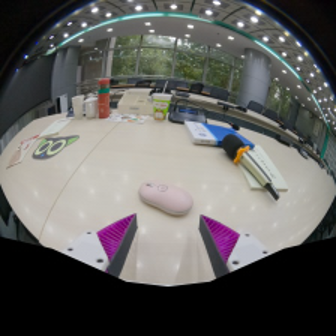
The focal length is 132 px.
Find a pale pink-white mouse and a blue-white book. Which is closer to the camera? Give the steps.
Pale pink-white mouse: at (165, 198), depth ≈ 22.9 cm
Blue-white book: at (200, 132), depth ≈ 49.7 cm
Depths: 22.9 < 49.7
Closer to the camera: pale pink-white mouse
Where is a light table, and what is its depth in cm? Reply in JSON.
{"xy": [105, 165], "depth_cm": 31.5}
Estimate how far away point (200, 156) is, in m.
0.404
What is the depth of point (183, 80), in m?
4.320
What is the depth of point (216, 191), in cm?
29.4
